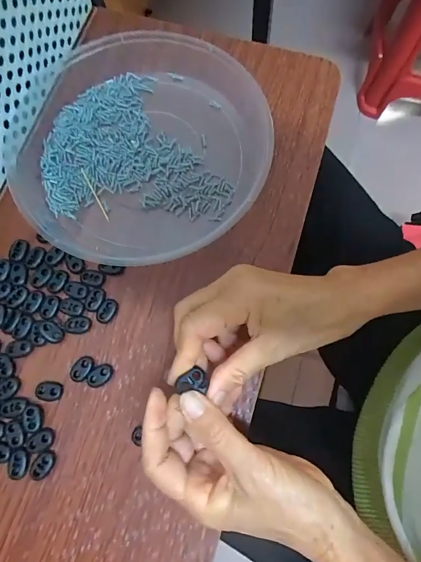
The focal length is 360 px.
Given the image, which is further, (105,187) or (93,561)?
(105,187)

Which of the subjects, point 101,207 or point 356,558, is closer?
point 356,558

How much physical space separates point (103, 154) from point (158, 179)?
0.062 metres

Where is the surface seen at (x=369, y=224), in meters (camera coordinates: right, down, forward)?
(0.189, -0.068, 0.420)

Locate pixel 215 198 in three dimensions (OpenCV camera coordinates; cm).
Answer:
(0.5, -7.8, 34.3)

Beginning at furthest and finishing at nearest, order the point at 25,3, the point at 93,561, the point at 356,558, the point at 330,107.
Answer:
1. the point at 330,107
2. the point at 25,3
3. the point at 93,561
4. the point at 356,558

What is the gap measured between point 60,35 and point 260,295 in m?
0.346

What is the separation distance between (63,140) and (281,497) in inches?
14.23

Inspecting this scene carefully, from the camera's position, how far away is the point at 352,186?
1.334ft

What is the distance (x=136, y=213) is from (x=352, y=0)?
4.388 feet

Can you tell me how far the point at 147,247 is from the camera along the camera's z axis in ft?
1.112

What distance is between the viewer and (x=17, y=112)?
13.73 inches

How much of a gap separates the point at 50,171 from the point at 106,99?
9.6 centimetres

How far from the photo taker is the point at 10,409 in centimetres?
30.5

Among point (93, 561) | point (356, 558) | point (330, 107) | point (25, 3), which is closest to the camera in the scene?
point (356, 558)

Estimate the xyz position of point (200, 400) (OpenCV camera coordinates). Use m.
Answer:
(-0.006, 0.076, 0.230)

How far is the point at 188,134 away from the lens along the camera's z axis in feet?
1.188

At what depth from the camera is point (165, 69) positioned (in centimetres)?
38.0

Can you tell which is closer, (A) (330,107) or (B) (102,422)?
(B) (102,422)

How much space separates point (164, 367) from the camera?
12.34 inches

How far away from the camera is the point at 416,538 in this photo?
0.842 feet

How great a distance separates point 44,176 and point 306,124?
0.264 m

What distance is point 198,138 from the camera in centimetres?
36.0
